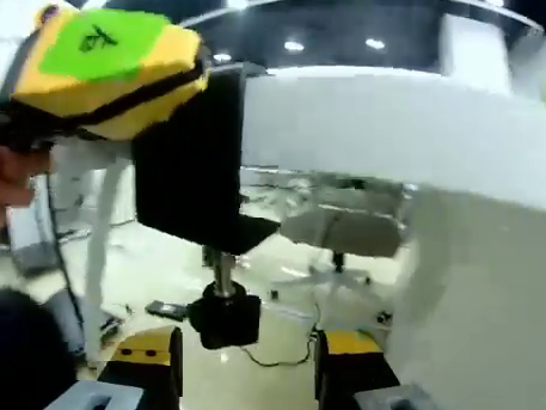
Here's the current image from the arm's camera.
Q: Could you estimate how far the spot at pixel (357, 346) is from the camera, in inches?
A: About 3.2 in from the camera.
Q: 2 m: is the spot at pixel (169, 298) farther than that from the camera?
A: no
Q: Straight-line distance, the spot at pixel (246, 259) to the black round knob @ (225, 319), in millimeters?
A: Looks like 1558 mm.
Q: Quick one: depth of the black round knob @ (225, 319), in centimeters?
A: Depth: 10.2 cm.
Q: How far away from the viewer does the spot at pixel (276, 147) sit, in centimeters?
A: Close to 6.1 cm.
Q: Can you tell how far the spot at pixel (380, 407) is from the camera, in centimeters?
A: Somewhere near 4.7 cm.
